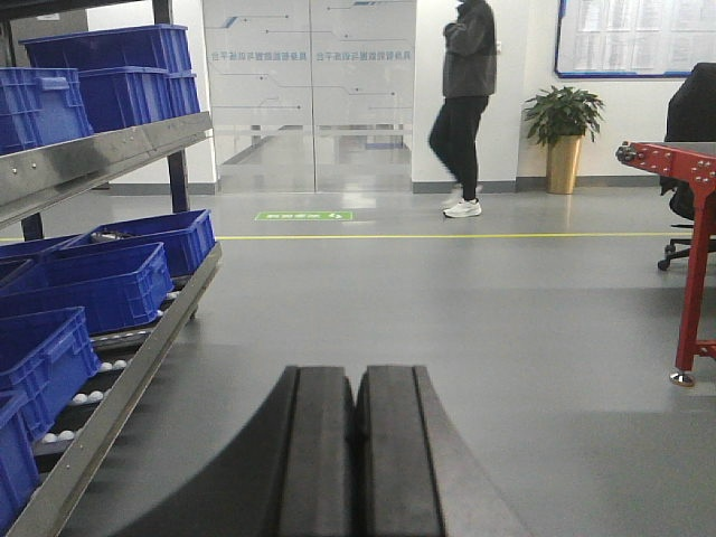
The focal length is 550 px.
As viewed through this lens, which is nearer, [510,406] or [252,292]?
[510,406]

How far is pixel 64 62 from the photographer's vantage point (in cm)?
172.7

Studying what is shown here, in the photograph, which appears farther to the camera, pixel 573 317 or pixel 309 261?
pixel 309 261

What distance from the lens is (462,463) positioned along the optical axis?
8.6 cm

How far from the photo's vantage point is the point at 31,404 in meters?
1.046

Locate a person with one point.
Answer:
(464, 101)

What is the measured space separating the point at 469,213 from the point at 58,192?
3.476 metres

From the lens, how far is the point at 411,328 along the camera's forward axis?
7.580ft

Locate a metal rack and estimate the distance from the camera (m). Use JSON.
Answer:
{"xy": [140, 370], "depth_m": 1.360}

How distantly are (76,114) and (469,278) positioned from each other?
212.5cm

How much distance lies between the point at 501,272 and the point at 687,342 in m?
1.171

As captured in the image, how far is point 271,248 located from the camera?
342.7cm

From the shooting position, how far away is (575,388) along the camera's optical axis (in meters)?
1.863

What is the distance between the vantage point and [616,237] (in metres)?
3.553

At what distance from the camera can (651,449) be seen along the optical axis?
1.565 m

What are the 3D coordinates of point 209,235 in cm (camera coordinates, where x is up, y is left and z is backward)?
(4.4, 55.8, -220.6)

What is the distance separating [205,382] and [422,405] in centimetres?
194.0

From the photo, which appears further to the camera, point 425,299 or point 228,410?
point 425,299

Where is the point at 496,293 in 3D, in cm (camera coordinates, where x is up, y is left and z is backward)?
(-22.9, -71.1, -268.1)

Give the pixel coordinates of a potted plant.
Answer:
(562, 128)
